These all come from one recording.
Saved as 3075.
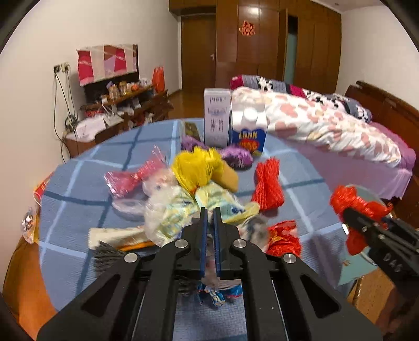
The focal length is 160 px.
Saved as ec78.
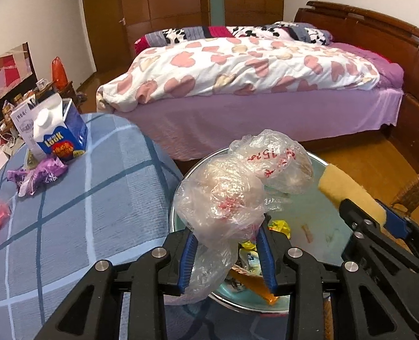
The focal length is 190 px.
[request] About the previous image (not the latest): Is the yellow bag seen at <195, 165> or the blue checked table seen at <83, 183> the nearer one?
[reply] The yellow bag
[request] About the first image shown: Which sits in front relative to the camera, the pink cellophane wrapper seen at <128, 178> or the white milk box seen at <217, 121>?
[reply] The pink cellophane wrapper
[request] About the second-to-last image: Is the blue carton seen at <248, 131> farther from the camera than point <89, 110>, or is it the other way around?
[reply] Point <89, 110>
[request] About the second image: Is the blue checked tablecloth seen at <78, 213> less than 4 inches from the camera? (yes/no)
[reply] No
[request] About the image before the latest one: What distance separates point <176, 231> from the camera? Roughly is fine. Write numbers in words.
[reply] Six inches
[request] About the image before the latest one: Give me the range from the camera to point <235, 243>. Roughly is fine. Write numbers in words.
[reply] Three inches
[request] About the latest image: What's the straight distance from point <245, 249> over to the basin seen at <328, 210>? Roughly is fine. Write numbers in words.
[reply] Six inches
